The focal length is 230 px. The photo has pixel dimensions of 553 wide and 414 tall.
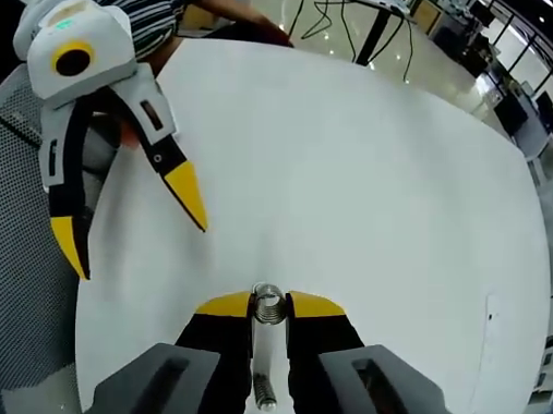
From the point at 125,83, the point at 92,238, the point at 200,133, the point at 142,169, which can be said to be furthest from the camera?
the point at 200,133

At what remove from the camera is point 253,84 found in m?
0.311

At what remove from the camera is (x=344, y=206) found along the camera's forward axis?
0.258m

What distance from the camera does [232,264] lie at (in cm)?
21.2

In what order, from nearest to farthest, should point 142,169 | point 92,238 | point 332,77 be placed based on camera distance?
1. point 92,238
2. point 142,169
3. point 332,77

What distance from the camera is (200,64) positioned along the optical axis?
0.313 m

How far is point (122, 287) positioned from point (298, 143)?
10.20 inches

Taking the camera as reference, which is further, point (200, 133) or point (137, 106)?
point (200, 133)

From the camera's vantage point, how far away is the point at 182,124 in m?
0.263

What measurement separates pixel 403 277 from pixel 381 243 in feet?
0.170

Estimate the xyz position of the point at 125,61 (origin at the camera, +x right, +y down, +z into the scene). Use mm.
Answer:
(-93, -91, 100)

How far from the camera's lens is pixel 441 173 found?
0.316 meters

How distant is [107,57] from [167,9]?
13.47 inches

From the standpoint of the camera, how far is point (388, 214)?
10.45 inches

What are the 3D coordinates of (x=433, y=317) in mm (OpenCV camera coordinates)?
(205, 145, 223)

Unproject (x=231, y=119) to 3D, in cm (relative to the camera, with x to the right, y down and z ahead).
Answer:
(-5.7, -11.3, 27.8)

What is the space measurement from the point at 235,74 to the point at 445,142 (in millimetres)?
410

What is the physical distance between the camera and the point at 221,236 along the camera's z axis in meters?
0.221

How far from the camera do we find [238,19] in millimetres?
528

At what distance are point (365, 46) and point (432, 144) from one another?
0.439 m

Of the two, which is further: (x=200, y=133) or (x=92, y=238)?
(x=200, y=133)

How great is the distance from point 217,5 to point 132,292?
736mm

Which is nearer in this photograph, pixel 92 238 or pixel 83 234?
pixel 83 234
